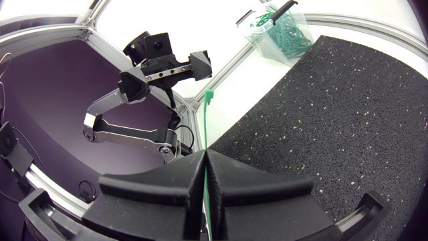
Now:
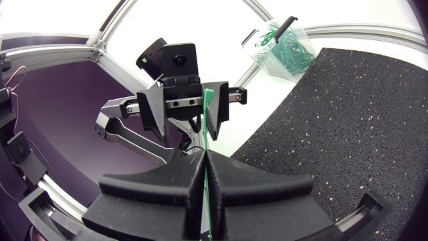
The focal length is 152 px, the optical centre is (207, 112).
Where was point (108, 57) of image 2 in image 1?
[98, 35]
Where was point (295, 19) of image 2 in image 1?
[295, 3]
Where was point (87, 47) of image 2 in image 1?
[76, 26]
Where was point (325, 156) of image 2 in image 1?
[317, 146]
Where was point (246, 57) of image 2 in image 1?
[240, 37]
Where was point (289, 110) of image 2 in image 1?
[282, 94]
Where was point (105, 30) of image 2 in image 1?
[95, 8]
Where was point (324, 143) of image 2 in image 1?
[317, 132]
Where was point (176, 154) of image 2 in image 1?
[163, 135]
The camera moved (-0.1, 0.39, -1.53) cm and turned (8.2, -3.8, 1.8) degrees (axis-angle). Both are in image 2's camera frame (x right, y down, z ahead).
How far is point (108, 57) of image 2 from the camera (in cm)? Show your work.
In image 1: (98, 35)
Lens distortion: too large to triangulate
Estimated depth ≈ 63.4 cm
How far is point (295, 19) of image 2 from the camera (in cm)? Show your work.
In image 1: (295, 3)
Lens distortion: too large to triangulate
Estimated depth ≈ 32.3 cm
